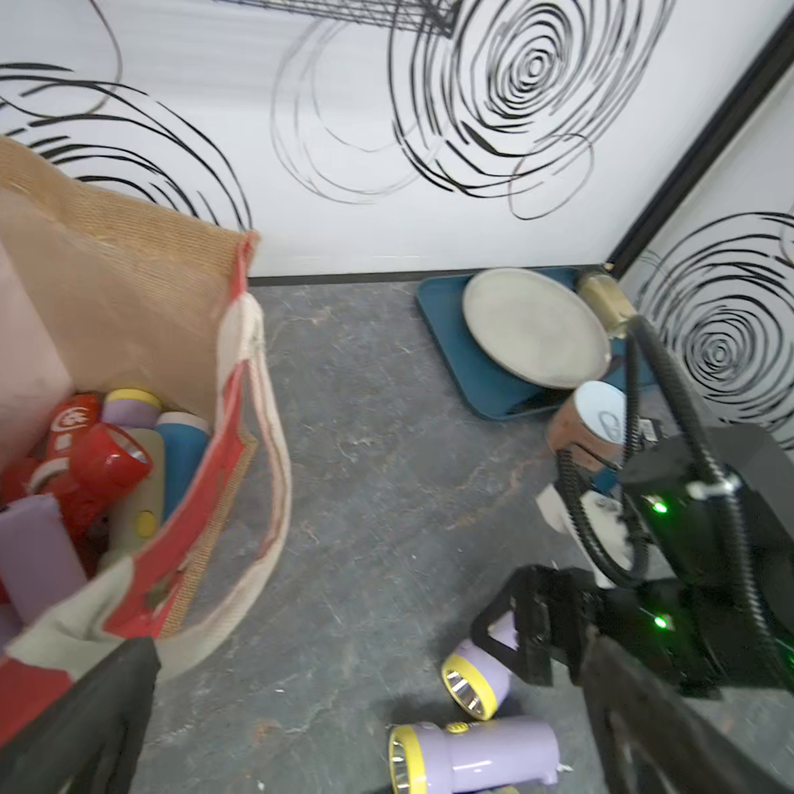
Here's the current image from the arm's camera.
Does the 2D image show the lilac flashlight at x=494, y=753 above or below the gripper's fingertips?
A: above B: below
B
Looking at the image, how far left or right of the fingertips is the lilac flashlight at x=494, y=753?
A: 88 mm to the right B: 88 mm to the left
A
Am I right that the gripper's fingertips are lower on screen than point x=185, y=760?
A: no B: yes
A
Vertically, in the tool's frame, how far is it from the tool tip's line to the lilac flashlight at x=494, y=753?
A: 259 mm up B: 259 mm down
B
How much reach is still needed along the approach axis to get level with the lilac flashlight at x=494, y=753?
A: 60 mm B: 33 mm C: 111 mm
C
